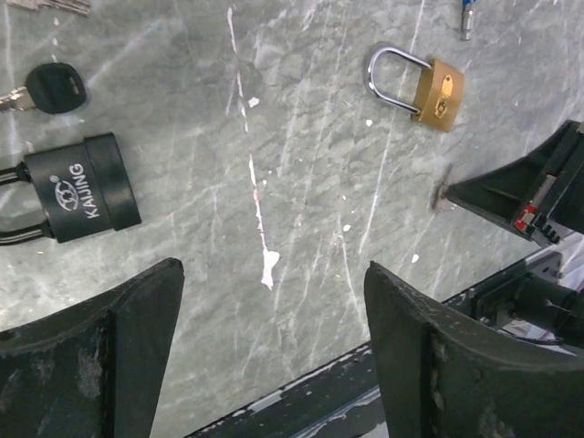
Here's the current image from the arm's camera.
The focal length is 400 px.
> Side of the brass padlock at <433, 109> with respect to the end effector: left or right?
Should be right.
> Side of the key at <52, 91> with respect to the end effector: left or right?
Should be left.
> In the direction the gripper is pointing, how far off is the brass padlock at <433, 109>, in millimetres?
230 millimetres ahead.
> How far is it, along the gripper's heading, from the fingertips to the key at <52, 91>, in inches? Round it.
Estimated 4 inches.
